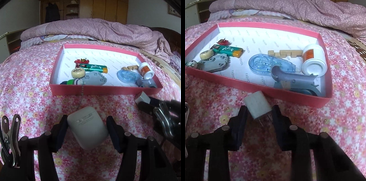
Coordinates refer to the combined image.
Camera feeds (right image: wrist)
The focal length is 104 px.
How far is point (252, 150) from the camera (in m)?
0.104
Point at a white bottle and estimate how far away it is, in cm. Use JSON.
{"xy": [314, 62], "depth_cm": 13.2}
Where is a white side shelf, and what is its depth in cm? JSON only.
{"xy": [192, 12], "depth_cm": 95.0}
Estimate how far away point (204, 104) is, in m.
0.140
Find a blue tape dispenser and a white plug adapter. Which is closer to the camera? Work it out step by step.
Blue tape dispenser: at (268, 64), depth ≈ 16.3 cm
White plug adapter: at (257, 106), depth ≈ 11.4 cm
Compare the depths: 11.4 < 16.3
Answer: white plug adapter
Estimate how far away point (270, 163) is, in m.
0.092
